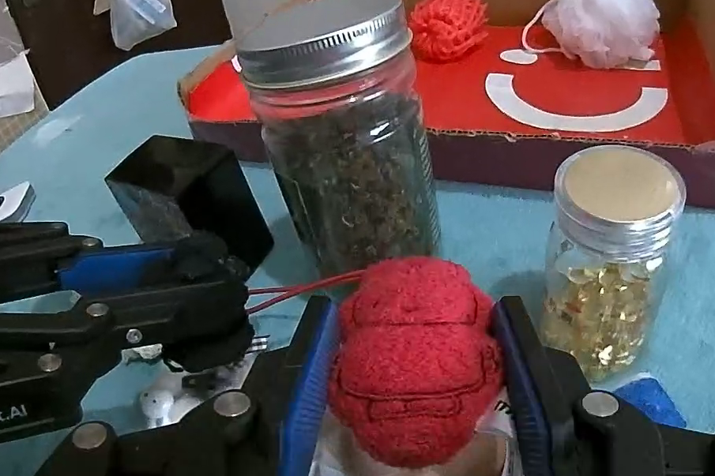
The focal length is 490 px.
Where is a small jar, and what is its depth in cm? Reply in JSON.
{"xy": [325, 69], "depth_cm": 13.0}
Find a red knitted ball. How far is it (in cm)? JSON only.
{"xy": [417, 372], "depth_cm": 9.4}
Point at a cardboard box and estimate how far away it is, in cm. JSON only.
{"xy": [505, 111], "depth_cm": 31.8}
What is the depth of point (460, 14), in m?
0.38
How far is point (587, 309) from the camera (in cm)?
14.4
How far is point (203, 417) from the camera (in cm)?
7.1
